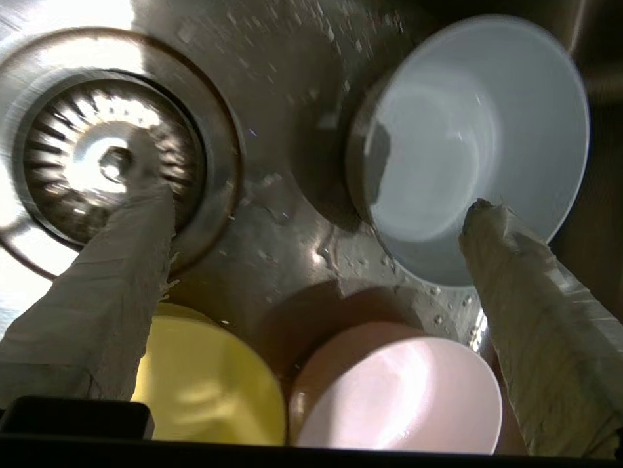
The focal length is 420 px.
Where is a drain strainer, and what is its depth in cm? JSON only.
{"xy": [110, 128], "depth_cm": 19.3}
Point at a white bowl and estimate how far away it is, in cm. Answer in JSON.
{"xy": [477, 135], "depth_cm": 23.0}
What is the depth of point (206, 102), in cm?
19.8
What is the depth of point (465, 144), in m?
0.228
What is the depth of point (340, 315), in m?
0.238
